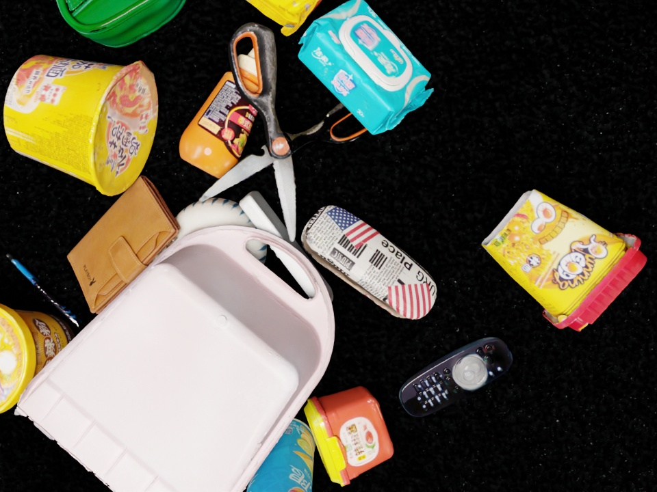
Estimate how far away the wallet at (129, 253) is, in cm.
69.3
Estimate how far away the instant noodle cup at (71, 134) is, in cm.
65.4
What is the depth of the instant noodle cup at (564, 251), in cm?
65.5
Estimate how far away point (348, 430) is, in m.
0.677
